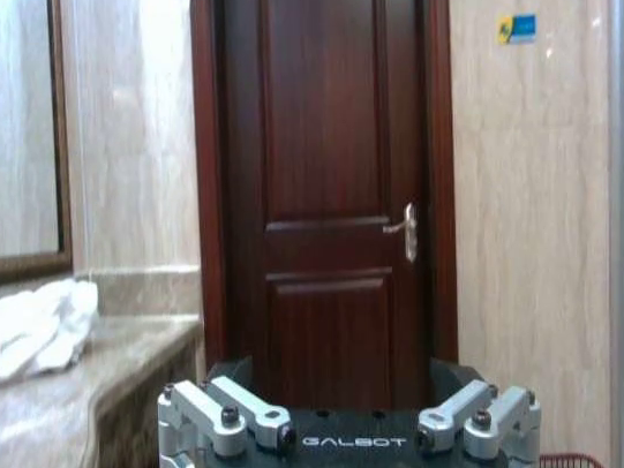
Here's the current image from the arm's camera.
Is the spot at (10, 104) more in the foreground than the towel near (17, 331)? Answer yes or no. no
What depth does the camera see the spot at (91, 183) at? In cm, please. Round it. 125
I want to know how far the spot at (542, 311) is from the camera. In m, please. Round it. 1.20
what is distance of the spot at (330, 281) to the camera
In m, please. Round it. 1.32
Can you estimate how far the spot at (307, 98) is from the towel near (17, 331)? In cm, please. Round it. 95
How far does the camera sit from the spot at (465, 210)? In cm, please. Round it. 121
